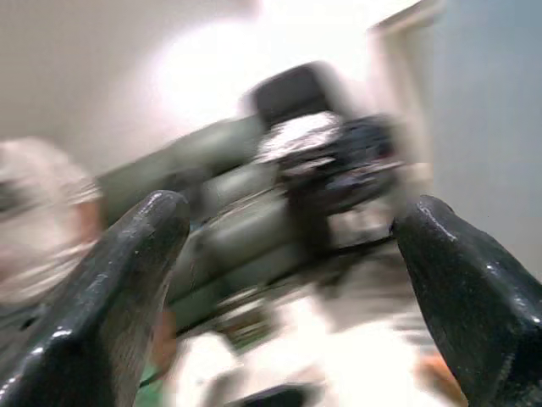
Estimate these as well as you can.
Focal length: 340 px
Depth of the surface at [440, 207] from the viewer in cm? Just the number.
8.7
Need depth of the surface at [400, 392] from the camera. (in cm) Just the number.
92.8
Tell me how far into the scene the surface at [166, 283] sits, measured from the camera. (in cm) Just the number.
8.7
